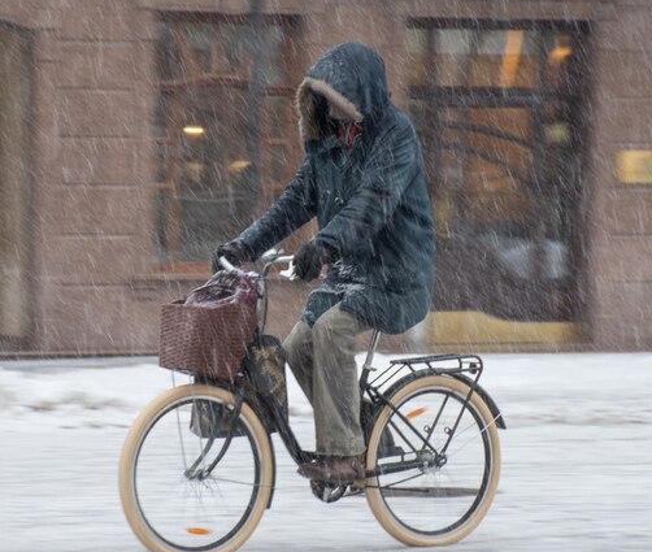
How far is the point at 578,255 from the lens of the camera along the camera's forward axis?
3217cm

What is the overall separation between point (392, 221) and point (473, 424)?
110 centimetres

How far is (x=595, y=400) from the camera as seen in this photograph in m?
23.9

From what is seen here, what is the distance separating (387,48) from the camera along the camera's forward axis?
101 ft

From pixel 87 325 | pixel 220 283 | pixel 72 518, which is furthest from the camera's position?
pixel 87 325

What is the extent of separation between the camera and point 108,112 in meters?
29.7

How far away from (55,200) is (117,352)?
159 centimetres

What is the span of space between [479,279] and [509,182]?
3.58 feet

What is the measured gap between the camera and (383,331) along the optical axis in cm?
1195

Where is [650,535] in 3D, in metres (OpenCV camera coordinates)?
(1.38, 1.11, 12.97)

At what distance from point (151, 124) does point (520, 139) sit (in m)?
4.31

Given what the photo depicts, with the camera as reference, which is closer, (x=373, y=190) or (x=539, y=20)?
(x=373, y=190)

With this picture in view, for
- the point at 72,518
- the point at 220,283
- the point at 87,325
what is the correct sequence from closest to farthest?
the point at 220,283
the point at 72,518
the point at 87,325

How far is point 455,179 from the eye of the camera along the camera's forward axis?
31792mm

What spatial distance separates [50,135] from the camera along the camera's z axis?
96.9ft

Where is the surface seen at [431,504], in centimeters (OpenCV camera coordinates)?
(44, 94, 1254)

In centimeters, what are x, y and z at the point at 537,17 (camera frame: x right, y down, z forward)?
(218, -267, 3146)

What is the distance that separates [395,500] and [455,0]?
19219 millimetres

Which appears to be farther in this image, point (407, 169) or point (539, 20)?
point (539, 20)

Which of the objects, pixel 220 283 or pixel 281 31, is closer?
pixel 220 283

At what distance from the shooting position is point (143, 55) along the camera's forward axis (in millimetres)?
29891

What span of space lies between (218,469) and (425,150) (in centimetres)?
2003

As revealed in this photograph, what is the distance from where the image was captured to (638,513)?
1411 cm
